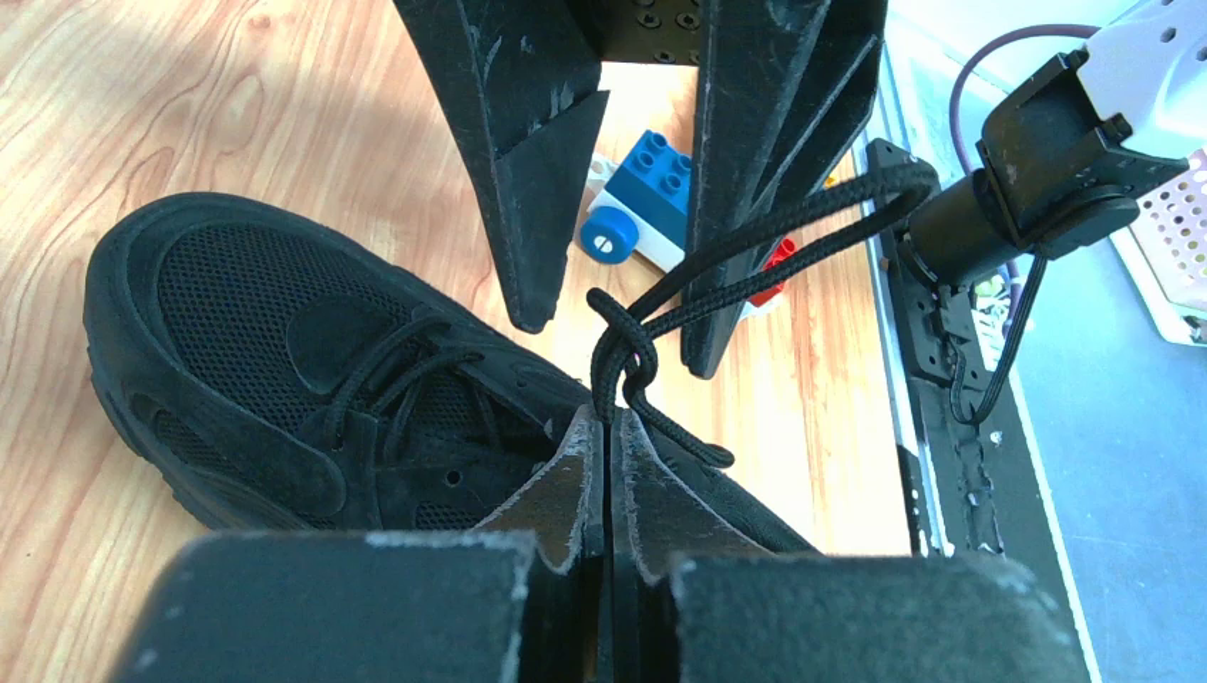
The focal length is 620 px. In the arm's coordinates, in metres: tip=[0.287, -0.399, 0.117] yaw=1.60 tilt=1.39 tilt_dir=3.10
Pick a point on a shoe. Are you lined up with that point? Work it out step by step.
Shoe: at (329, 406)
Where the gripper would land if it went straight down: (497, 509)
Gap right in the picture ≈ -0.063 m
Gap up in the picture ≈ 0.004 m
Picture right, in the arm's axes = (cos(yaw), sin(yaw)) = (cos(1.60), sin(1.60)) = (-0.029, 1.000)
Picture up, in the arm's axes = (-sin(yaw), cos(yaw)) = (-1.000, -0.029)
Move = gap right × picture right + gap up × picture up = -0.063 × (-0.029, 1.000) + 0.004 × (-1.000, -0.029) = (-0.002, -0.063) m
New position = tip + move = (0.287, -0.399) + (-0.002, -0.063) = (0.285, -0.462) m
Distance to move = √((-0.002)² + (-0.063)²) = 0.063 m
Lined up (within 0.02 m)? 0.063 ≥ 0.02, so no
